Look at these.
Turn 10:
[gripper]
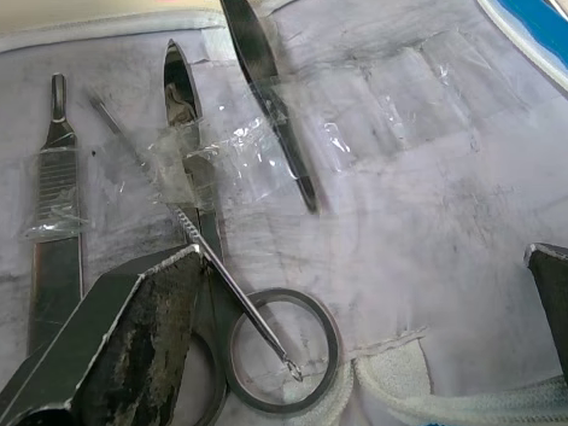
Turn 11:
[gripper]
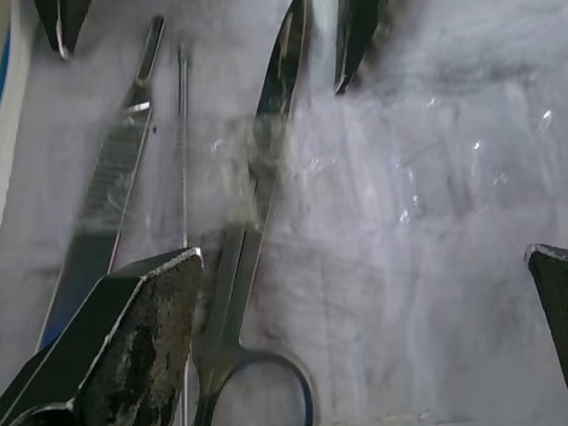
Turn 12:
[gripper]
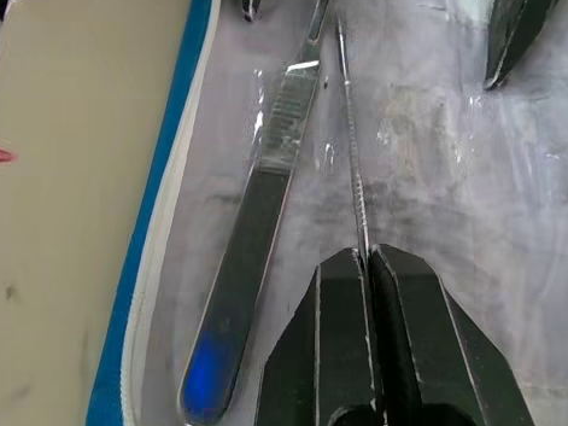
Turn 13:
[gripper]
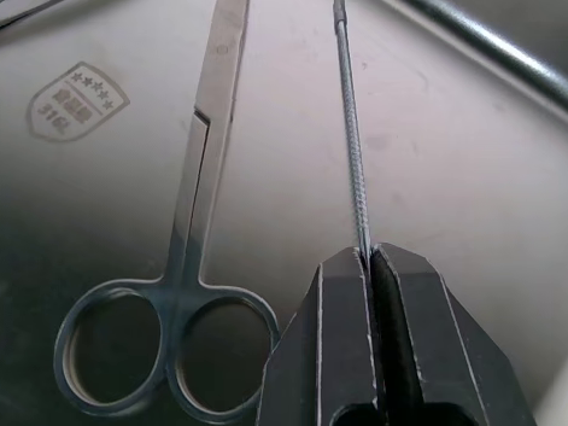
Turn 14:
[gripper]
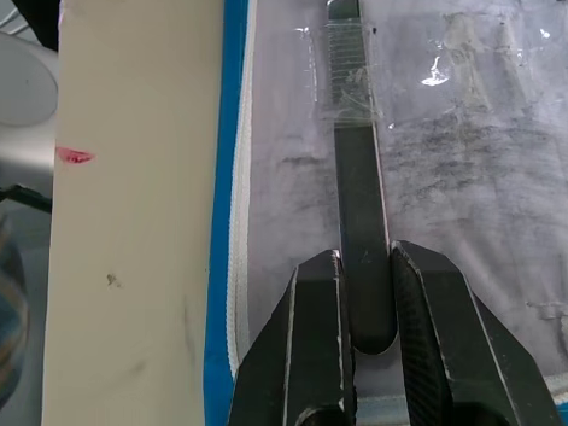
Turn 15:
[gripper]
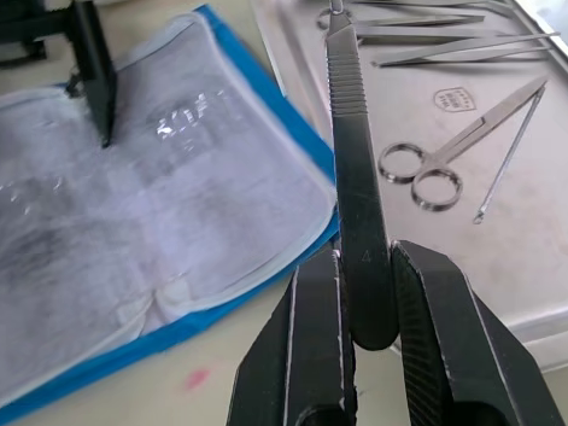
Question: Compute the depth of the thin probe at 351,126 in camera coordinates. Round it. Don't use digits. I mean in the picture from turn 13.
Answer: five inches

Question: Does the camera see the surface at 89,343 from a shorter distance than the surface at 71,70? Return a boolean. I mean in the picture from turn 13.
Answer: true

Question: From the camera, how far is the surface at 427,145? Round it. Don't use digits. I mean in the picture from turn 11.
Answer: five inches

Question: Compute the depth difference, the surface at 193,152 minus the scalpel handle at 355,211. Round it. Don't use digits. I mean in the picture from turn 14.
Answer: one inch

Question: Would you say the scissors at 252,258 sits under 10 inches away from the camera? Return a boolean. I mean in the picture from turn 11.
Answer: true

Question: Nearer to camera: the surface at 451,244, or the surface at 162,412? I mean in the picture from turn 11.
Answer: the surface at 162,412

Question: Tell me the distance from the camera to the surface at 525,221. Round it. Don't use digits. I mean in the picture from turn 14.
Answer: four inches

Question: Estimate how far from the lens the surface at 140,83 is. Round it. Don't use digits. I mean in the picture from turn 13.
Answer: five inches

